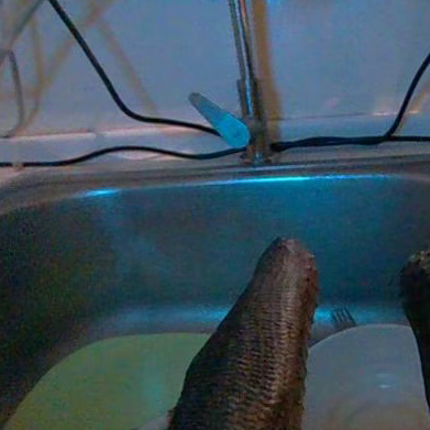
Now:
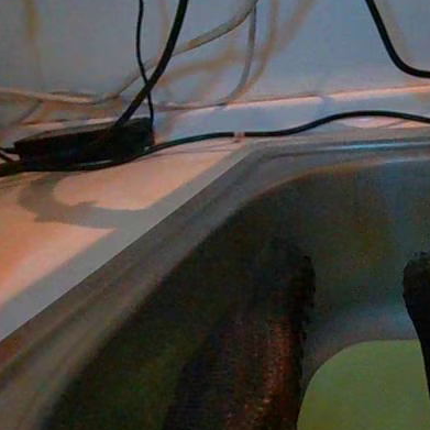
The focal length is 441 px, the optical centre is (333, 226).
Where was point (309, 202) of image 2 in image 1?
[51, 224]
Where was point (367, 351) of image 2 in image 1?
[112, 346]
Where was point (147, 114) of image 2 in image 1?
out of view
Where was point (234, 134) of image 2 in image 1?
[13, 164]
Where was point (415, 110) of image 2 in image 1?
[172, 147]
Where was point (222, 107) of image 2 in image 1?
[7, 139]
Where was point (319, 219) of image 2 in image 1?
[61, 237]
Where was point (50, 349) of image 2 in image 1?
out of view
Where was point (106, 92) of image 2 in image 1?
out of view
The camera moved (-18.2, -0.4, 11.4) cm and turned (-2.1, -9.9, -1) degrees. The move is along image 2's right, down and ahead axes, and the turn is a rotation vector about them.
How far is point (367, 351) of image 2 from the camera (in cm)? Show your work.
In image 1: (112, 346)
Lens distortion: small
Corrected for the turn = (112, 346) rotated by (2.1, 9.9, 1) degrees = (200, 318)
Disparity in x = 200 - 367 = -167 px
Pixels from centre = 200 - 333 = -133 px
Depth = (focal length * move right - pixels from centre * move ahead) / disparity = (441 * (-18.2) - (-133) * 11.4) / (-167) = (-8026.2 - (-1516.2)) / (-167) = -6510 / (-167) = 39.0 cm
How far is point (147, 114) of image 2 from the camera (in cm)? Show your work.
In image 1: out of view, so can't triangulate
Estimated depth: about 48.7 cm
